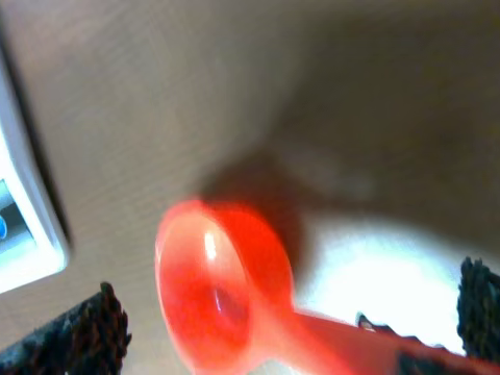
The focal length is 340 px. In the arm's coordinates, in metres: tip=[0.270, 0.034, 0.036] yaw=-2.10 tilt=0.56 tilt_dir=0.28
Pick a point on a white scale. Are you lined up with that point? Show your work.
White scale: at (7, 243)
Spot straight below the gripper: (328, 264)
Offset right in the image: about -0.199 m
Offset up in the image: about -0.008 m, ignoring height (the point only appears above the landing spot because of the viewpoint)
Image right, in the arm's axes = (cos(yaw), sin(yaw)) = (cos(-2.10), sin(-2.10)) = (-0.505, -0.863)
Image up, in the arm's axes = (-sin(yaw), cos(yaw)) = (0.863, -0.505)
Move = offset right * image right + offset up * image up = -0.199 * (-0.505, -0.863) + (-0.008) * (0.863, -0.505) = (0.094, 0.176) m
Goal = tip + move = (0.270, 0.034) + (0.094, 0.176) = (0.364, 0.210) m
Length of the move = sqrt(0.094^2 + 0.176^2) = 0.200 m
Lined up (within 0.02 m)? 0.200 >= 0.02, so no
